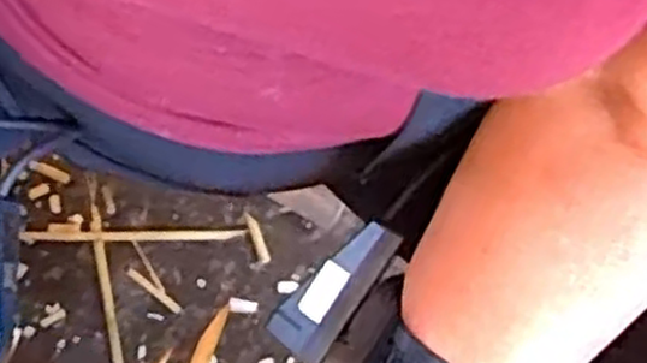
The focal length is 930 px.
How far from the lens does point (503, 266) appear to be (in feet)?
1.114

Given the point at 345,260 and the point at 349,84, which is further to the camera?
the point at 345,260

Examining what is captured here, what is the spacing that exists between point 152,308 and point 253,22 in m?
0.506

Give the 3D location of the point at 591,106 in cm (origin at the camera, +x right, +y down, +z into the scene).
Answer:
(9.3, -2.6, 32.8)

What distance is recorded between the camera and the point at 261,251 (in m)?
0.755

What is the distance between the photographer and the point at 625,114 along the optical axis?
12.42 inches

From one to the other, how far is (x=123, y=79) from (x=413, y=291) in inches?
5.55

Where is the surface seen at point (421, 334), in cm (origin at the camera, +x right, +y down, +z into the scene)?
(3.7, 5.9, 35.9)

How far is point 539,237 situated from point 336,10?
12.5 centimetres

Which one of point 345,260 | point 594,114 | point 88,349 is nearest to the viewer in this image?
point 594,114

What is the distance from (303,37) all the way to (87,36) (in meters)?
0.117

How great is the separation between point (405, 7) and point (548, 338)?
151 millimetres

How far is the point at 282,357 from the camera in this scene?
2.388ft

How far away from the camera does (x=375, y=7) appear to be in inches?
9.96

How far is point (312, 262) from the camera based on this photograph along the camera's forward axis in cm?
75.4

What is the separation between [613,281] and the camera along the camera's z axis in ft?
1.083

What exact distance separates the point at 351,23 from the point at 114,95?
0.499ft

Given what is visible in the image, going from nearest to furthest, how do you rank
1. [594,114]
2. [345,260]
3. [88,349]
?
[594,114]
[345,260]
[88,349]

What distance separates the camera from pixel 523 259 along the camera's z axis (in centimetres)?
33.6

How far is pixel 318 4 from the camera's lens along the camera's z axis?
0.258 metres

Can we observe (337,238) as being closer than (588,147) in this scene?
No

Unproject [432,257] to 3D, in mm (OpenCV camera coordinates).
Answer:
(42, 30, 363)

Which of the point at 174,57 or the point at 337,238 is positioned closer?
the point at 174,57
